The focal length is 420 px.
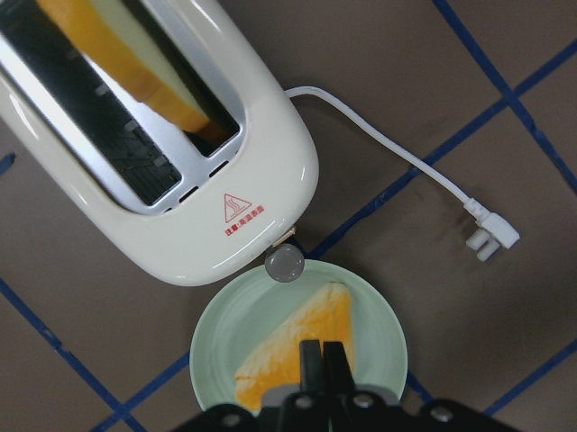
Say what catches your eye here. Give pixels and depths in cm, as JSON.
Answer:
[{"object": "white toaster", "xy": [180, 216], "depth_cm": 22.8}]

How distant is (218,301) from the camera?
0.375m

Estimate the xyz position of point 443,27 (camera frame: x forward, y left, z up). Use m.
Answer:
(0.368, -0.134, 0.166)

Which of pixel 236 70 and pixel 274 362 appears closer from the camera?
pixel 236 70

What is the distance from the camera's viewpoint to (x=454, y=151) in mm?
381

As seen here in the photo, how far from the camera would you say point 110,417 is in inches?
16.16

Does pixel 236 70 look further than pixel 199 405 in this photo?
No

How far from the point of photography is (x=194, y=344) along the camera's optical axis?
0.375 meters

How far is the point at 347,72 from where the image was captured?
0.372m

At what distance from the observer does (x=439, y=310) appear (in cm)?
39.9

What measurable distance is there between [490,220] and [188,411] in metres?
0.336

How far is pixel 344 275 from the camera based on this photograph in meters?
0.376

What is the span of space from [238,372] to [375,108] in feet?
0.877

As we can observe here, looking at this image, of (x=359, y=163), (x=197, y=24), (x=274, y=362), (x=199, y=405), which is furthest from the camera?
(x=199, y=405)

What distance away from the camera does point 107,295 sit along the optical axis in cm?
39.5

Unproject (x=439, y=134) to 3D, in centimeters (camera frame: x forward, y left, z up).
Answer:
(37.9, -13.5, 7.4)

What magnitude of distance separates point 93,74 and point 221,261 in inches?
6.56
